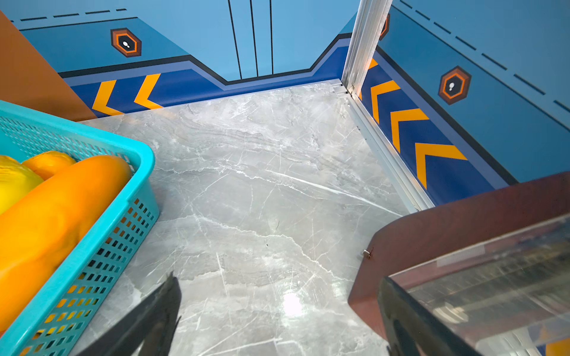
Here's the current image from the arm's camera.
Operator: The basket at (44, 333): still ahead of the fingertips after they advance 2 cm in the direction they face? Answer yes or no.
Robot: yes
Operator: Using the camera on my hand, how far up or down is the basket at (44, 333) from where I point?
Robot: down 10.0 cm
Operator: Give the lateral move that would center the gripper on the basket at (44, 333).
Robot: left 19.9 cm
